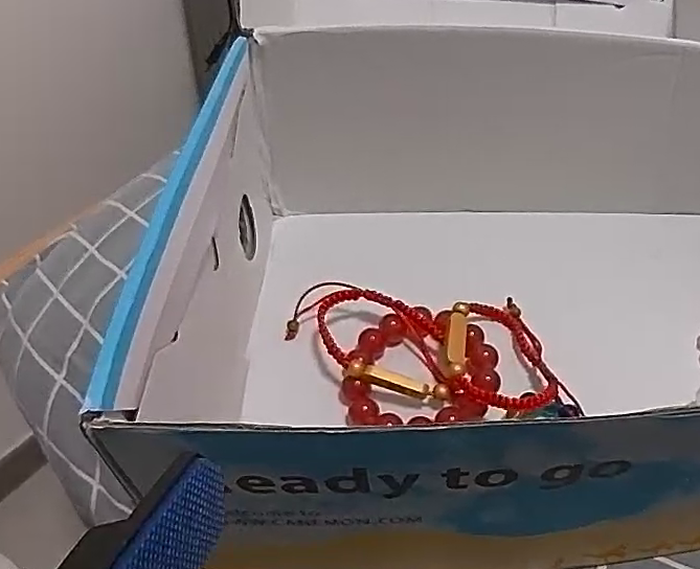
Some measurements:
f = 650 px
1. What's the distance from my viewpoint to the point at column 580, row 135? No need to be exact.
Maybe 35 cm.
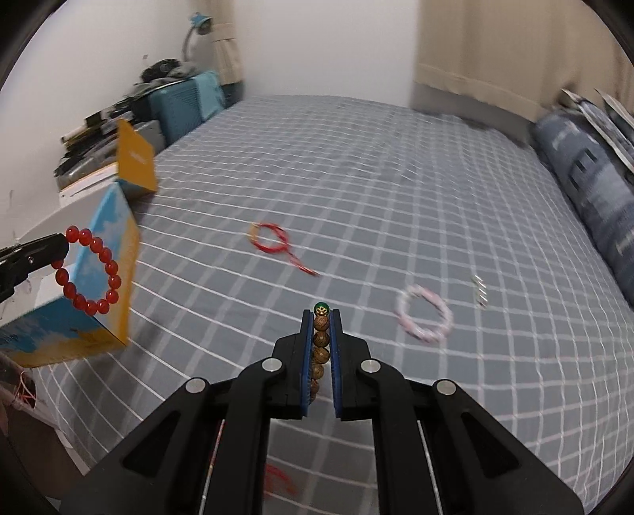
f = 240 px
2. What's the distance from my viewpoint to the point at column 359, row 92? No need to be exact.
Maybe 89 cm.
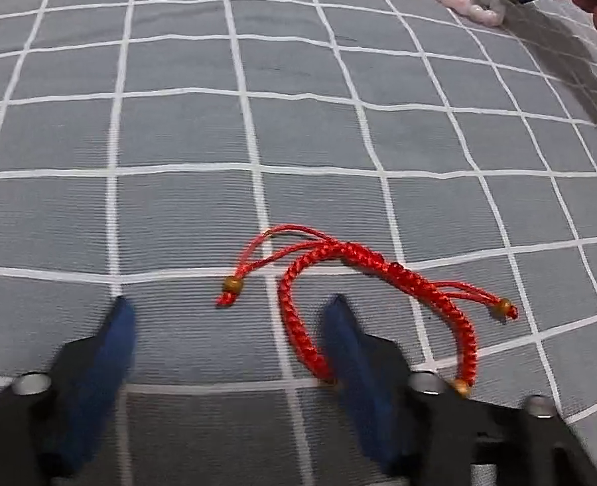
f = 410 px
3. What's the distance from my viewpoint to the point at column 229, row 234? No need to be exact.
Maybe 13 cm.
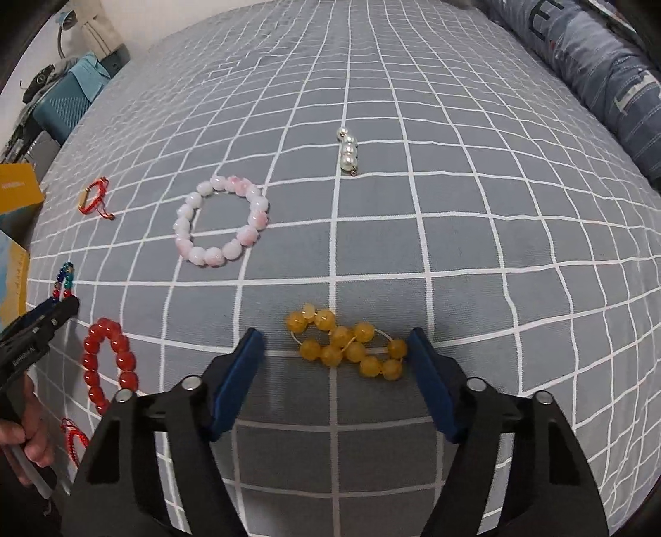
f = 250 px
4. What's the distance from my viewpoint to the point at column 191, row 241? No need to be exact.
Maybe 15 cm.
